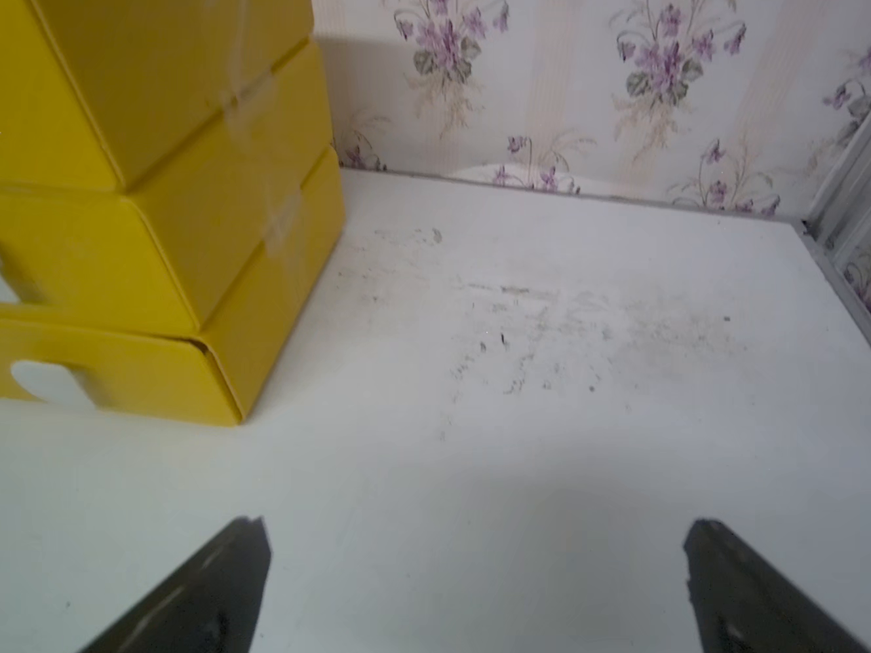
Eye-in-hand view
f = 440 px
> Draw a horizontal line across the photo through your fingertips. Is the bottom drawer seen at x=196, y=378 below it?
no
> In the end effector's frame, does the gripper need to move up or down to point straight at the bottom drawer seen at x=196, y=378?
down
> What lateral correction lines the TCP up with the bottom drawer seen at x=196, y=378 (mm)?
146 millimeters left
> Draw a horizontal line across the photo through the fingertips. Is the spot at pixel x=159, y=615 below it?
yes
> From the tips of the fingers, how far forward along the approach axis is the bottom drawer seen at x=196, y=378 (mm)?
130 millimeters
